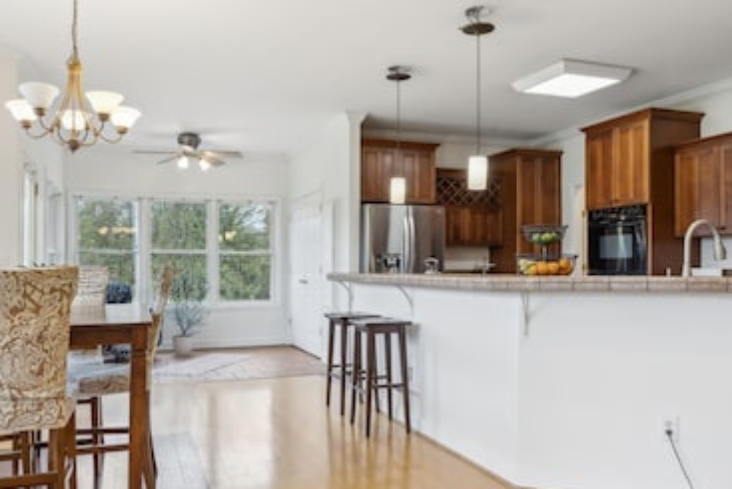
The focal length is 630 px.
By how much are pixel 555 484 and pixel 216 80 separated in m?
4.09

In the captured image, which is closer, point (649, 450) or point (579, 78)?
point (649, 450)

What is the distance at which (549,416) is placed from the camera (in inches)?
123

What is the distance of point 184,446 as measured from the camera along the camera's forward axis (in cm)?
387

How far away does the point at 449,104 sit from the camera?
620 cm

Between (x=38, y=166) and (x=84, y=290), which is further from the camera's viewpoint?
(x=38, y=166)

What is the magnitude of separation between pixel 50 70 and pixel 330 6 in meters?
2.58

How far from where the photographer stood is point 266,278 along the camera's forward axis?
8.88m

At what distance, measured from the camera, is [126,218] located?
8.26 metres

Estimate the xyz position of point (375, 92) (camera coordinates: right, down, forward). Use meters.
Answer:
(0.09, -1.35, 5.75)

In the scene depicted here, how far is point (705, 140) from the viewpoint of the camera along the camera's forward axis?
529 centimetres

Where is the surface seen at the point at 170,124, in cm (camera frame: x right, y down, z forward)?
(-216, -131, 699)

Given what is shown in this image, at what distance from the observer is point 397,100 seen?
602 centimetres

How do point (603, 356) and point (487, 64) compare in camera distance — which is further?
point (487, 64)

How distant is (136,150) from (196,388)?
3783 mm

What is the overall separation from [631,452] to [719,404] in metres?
0.45

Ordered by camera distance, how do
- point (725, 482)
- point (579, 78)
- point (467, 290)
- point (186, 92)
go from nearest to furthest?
1. point (725, 482)
2. point (467, 290)
3. point (579, 78)
4. point (186, 92)

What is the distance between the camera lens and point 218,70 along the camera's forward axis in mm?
5104

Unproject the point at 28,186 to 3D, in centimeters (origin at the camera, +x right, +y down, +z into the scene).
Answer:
(-295, -50, 551)

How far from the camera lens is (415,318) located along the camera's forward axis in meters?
4.41

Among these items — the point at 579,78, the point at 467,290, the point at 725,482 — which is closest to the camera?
the point at 725,482

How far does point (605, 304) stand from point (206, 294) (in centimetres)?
642

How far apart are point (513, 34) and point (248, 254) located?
5.39m
